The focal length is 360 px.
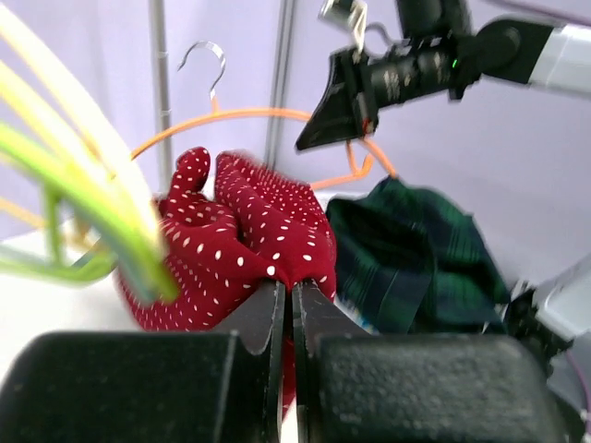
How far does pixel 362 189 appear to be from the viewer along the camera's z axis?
943 millimetres

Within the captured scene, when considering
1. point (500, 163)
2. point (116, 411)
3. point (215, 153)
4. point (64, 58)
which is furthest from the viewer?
point (215, 153)

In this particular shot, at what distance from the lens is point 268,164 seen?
3.667 ft

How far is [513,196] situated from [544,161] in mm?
85

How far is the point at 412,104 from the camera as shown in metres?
0.791

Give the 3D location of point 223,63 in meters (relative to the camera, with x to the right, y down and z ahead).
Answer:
(-0.165, -0.365, 0.809)

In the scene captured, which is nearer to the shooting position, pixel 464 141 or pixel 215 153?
pixel 464 141

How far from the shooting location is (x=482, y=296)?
0.488 metres

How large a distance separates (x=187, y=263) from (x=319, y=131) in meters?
0.334

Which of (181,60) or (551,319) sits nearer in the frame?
(551,319)

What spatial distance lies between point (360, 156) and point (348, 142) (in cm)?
46.7

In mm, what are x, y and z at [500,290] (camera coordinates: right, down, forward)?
(283, 91, 497)

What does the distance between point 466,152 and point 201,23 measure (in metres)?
0.622

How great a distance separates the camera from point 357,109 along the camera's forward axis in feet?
1.361

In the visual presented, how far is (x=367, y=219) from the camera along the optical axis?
0.486m

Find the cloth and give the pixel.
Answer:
(235, 235)

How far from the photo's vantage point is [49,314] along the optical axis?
525 millimetres

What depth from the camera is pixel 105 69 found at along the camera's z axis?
25.52 inches
